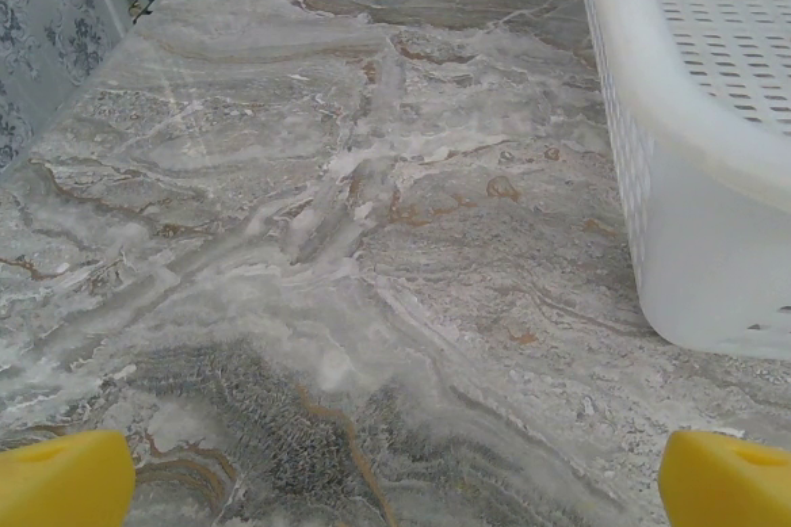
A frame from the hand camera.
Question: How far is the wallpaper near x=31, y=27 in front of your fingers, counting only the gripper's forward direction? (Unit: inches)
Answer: 12.1

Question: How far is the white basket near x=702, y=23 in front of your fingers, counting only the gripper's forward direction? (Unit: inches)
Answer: 10.3

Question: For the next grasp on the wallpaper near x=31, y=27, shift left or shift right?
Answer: left

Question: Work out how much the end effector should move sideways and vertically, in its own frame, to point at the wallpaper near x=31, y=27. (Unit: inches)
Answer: left by 9.4, up by 2.4

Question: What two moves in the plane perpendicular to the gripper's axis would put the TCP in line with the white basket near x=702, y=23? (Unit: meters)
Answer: right by 0.175, up by 0.065

